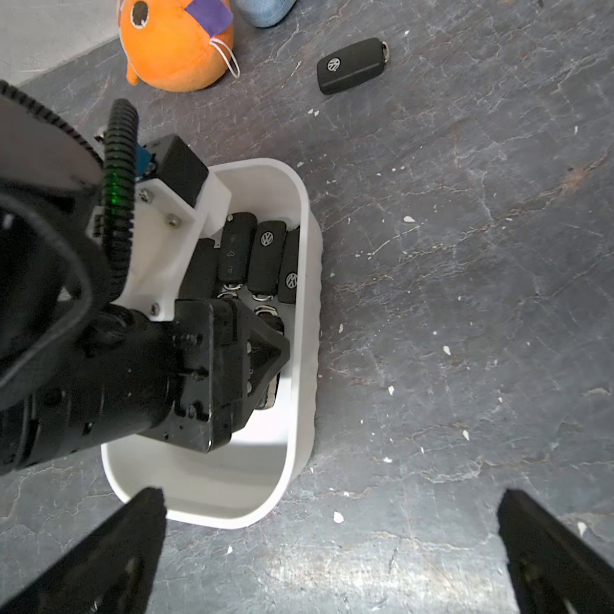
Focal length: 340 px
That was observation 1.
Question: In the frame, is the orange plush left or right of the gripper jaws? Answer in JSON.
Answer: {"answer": "left"}

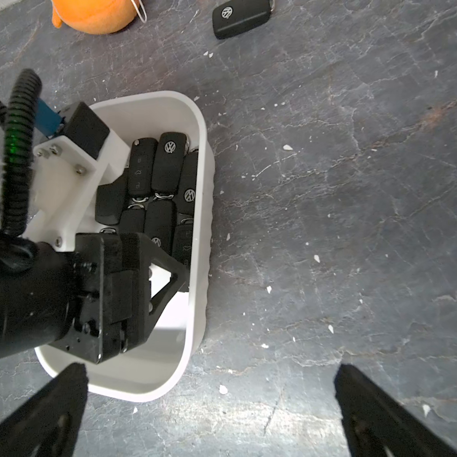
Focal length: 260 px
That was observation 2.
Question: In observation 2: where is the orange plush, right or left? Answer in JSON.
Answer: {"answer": "left"}

